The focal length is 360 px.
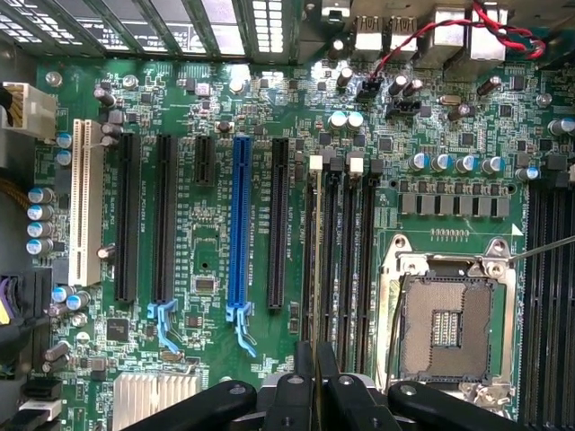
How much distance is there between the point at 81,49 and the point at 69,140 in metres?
0.049

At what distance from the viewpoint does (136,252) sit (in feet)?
0.640

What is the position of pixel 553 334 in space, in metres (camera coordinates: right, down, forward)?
(0.151, 0.065, 0.198)

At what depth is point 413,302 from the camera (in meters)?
0.197

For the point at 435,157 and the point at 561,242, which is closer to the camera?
the point at 561,242

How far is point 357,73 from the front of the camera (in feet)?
0.643

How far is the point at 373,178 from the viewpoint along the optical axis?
18.4cm

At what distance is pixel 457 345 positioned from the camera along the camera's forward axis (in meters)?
0.198

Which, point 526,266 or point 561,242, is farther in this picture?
point 526,266

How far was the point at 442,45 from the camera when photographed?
17.0cm

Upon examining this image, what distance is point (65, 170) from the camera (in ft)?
0.629

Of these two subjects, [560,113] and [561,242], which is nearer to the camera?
[561,242]

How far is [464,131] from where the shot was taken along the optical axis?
198 millimetres

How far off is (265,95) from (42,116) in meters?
0.117

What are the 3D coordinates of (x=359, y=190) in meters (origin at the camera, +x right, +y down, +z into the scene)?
(0.040, -0.016, 0.195)

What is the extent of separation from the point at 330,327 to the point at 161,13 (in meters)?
0.175

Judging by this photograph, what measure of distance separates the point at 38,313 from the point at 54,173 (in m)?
0.076

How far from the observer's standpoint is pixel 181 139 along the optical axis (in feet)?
0.644

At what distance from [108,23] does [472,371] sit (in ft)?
0.850

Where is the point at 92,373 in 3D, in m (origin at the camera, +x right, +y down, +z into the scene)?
(-0.108, 0.086, 0.195)

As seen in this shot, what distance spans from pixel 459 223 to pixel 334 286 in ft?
0.259
